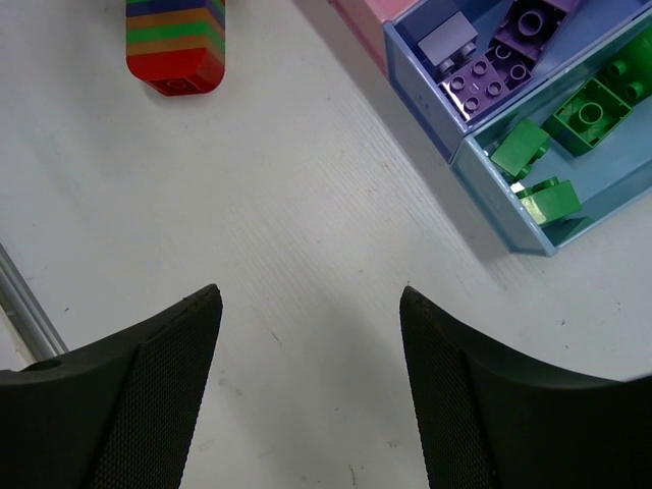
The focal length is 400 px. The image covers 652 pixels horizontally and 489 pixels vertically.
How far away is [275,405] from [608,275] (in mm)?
249

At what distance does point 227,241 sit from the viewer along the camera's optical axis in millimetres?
307

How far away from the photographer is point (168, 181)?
317mm

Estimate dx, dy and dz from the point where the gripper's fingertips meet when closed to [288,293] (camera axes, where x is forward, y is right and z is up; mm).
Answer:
(149, -22, -16)

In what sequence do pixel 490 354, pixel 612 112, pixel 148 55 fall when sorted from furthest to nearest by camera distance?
pixel 148 55 → pixel 612 112 → pixel 490 354

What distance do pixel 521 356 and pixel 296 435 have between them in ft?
0.82

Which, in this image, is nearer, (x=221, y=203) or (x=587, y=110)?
(x=587, y=110)

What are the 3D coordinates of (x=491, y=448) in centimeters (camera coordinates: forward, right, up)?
(6.7, 2.8, -3.4)

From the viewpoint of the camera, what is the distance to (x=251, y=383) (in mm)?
304

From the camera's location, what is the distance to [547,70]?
262 millimetres

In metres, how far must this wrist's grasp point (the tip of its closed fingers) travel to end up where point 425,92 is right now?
0.14

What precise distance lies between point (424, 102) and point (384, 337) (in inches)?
6.28

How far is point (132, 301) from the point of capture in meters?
0.32

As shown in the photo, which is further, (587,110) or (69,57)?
(69,57)

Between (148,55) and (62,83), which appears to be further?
(62,83)

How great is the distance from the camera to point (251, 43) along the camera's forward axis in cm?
30.4

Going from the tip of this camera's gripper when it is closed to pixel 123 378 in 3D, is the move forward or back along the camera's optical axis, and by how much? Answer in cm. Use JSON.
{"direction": "back", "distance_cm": 7.1}

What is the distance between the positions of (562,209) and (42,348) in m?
0.41

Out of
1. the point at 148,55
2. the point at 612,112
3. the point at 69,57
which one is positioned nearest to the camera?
the point at 612,112

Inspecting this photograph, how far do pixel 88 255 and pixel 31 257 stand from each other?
58 mm

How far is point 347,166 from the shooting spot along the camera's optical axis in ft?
0.95

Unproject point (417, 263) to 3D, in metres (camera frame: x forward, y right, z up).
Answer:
(0.282, 0.064, -0.009)

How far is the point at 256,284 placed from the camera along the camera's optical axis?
30.3 cm

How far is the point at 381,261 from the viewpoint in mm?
286

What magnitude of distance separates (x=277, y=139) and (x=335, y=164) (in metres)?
0.05

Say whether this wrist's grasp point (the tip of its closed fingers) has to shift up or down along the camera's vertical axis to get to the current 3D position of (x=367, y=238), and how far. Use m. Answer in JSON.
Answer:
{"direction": "up", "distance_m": 0.025}

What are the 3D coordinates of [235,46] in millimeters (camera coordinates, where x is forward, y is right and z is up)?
(306, -70, 158)
